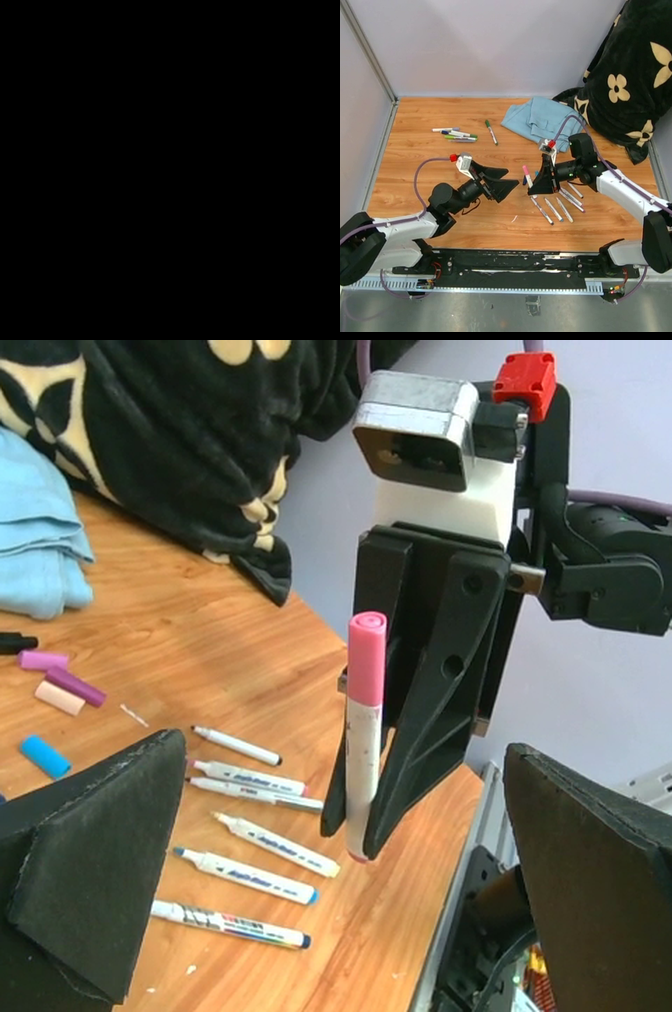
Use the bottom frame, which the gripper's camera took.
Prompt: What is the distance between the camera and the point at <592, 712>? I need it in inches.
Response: approx. 28.3 inches

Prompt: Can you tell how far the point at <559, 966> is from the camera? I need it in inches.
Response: approx. 4.2 inches

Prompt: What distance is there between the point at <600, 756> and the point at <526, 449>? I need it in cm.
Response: approx. 57.6 centimeters

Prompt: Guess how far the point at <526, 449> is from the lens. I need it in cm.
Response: approx. 26.8 centimeters

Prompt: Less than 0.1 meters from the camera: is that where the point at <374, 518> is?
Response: no

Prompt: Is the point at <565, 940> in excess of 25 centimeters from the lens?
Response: no

